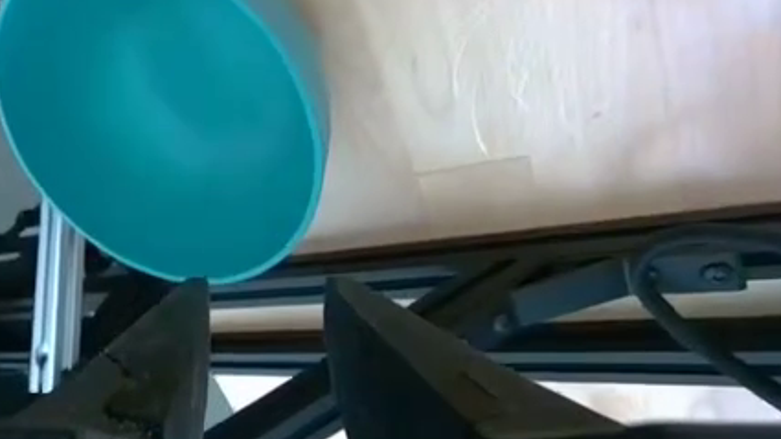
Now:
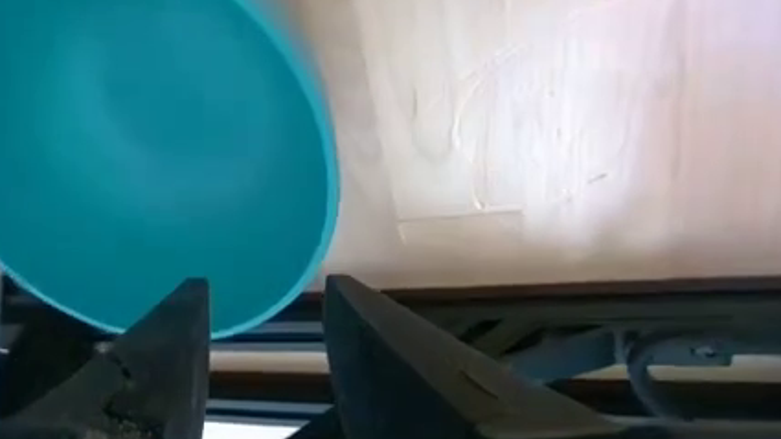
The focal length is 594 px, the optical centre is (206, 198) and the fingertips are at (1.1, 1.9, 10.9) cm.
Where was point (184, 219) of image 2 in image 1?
[223, 187]
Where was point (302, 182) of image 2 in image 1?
[299, 153]
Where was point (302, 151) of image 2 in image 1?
[298, 126]
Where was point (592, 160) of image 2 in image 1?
[585, 100]
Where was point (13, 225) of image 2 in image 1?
[88, 198]
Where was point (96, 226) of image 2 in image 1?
[155, 197]
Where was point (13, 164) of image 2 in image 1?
[86, 149]
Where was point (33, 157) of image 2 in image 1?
[102, 142]
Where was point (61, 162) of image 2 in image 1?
[125, 146]
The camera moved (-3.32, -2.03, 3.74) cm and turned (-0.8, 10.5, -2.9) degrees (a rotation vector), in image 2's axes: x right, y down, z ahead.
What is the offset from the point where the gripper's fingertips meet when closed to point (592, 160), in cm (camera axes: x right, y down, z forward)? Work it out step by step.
Same point in image 1: (585, 100)
Lens distortion: small
With the camera's turn undone = (585, 100) rotated by (0.8, -10.5, 2.9) degrees = (451, 116)
Parallax in x = 451 - 592 = -141 px
Pixels from centre = 451 - 206 = 245 px
Depth = (focal length * move right - pixels from centre * move ahead) / parallax = (594 * (-3.32) - 245 * 3.74) / (-141) = (-1972.08 - 916.3) / (-141) = -2888.38 / (-141) = 20.5 cm
Right of the camera ≈ 13.5 cm
Down from the camera ≈ -1.3 cm
From the fingertips = (right, down, depth) - fingertips = (13.5, -1.3, 20.5) - (1.1, 1.9, 10.9) = (12.4, -3.2, 9.6) cm
Between the fingers? no
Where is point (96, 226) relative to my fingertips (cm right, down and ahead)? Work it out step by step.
Same point in image 1: (155, 197)
Lens distortion: small
With the camera's turn undone = (155, 197) rotated by (0.8, -10.5, 2.9) degrees = (43, 183)
Parallax in x = 43 - 96 = -53 px
Pixels from centre = 43 - 206 = -163 px
Depth = (focal length * move right - pixels from centre * move ahead) / parallax = (594 * (-3.32) - (-163) * 3.74) / (-53) = (-1972.08 - (-609.62)) / (-53) = -1362.46 / (-53) = 25.7 cm
Right of the camera = (x - centre x) * depth / focal length = (96 - 206) * 25.7 / 594 = -4.8 cm
Down from the camera = (y - centre y) * depth / focal length = (226 - 198) * 25.7 / 594 = 1.2 cm
From the fingertips = (right, down, depth) - fingertips = (-4.8, 1.2, 25.7) - (1.1, 1.9, 10.9) = (-5.9, -0.7, 14.8) cm
Between the fingers? no
